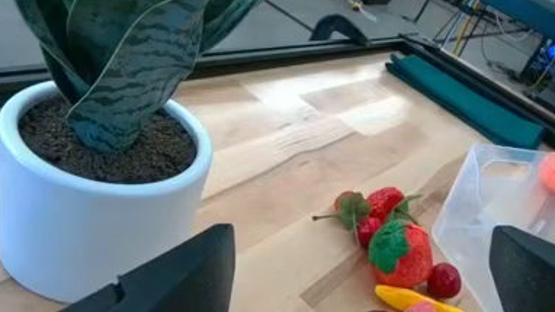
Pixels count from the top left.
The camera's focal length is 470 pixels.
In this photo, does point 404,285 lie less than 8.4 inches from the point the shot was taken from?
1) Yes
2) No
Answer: 2
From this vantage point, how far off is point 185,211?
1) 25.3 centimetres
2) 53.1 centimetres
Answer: 1
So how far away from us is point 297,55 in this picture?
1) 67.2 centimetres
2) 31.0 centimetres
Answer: 1
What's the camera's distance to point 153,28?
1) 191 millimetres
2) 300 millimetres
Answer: 1
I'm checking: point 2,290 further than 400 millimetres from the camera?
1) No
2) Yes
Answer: 1
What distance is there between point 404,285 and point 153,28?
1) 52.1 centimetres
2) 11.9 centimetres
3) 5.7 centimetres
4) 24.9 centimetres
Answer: 4
